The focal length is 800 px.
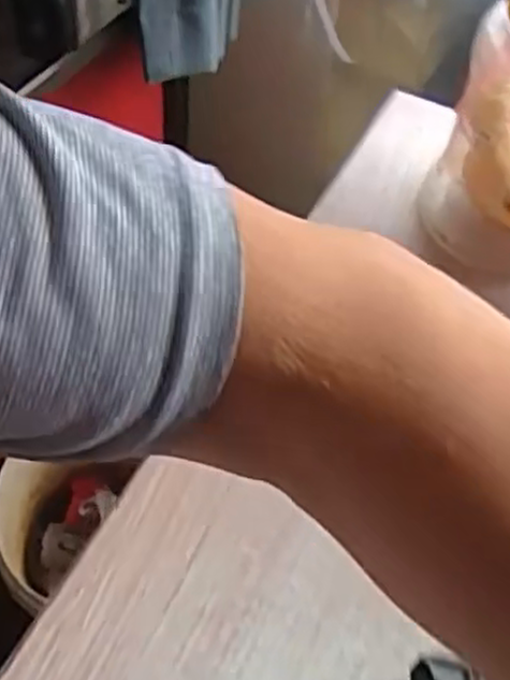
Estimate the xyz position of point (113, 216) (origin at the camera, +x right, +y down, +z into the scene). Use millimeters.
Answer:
(-36, -31, 200)

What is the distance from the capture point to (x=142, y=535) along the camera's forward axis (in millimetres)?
390

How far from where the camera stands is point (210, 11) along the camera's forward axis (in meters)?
0.65

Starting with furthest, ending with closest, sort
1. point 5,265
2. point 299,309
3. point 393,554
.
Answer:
point 393,554 > point 299,309 > point 5,265

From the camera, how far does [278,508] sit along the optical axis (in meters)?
0.40

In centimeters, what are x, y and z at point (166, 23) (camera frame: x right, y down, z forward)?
(-7.5, -27.3, 66.1)

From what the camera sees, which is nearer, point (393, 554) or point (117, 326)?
point (117, 326)

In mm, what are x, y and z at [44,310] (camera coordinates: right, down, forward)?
(-51, -7, 190)

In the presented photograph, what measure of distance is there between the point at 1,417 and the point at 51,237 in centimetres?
4.9

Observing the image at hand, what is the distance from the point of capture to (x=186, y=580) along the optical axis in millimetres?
380

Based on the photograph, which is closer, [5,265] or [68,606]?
[5,265]

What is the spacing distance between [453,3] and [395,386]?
2.926ft

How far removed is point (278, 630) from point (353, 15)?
88.8 cm

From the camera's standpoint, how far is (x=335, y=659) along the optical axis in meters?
0.37

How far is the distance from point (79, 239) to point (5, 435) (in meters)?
0.06

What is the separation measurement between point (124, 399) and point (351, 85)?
1015 mm

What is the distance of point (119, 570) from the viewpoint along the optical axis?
38.2cm

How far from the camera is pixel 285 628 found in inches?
14.67

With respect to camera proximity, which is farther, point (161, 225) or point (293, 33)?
point (293, 33)

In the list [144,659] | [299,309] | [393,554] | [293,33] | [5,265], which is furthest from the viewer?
[293,33]

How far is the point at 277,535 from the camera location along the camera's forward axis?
15.50 inches

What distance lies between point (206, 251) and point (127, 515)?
0.734ft

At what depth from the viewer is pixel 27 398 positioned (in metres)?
0.20
